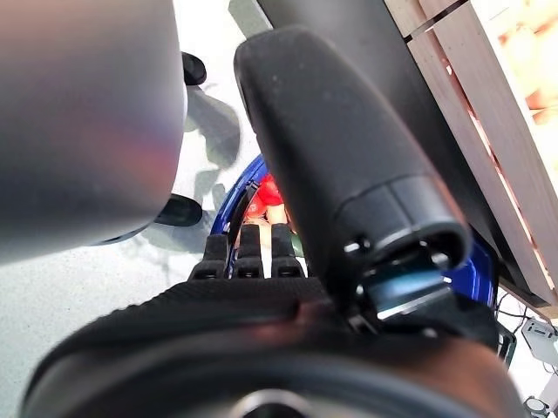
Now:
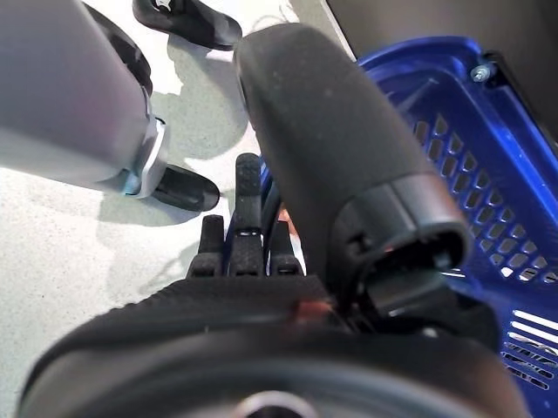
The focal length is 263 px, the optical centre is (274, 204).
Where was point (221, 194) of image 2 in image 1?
[203, 216]
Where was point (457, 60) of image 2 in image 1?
hidden
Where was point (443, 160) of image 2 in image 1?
hidden
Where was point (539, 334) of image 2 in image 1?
hidden
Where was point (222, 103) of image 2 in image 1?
[195, 139]
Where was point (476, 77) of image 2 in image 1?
hidden
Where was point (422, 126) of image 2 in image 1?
hidden
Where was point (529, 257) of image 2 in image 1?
hidden
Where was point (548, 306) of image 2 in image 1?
hidden
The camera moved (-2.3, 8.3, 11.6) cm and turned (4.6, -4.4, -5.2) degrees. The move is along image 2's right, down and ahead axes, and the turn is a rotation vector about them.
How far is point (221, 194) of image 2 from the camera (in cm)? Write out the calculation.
Same point in image 1: (203, 216)
Lens distortion: small
With the camera's turn undone = (203, 216) rotated by (-4.6, 4.4, 5.2) degrees = (222, 231)
Shift in y = 231 - 194 = 37 px
Pixels from centre = 231 - 204 = 27 px
Depth = (focal length × move down - pixels from centre × move ahead) / shift = (263 × 8.3 - 27 × 11.6) / 37 = (2182.9 - 313.2) / 37 = 1869.7 / 37 = 50.5 cm
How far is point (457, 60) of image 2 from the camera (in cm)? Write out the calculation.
Same point in image 1: hidden, so can't triangulate
Depth by eye ≈ 24.3 cm
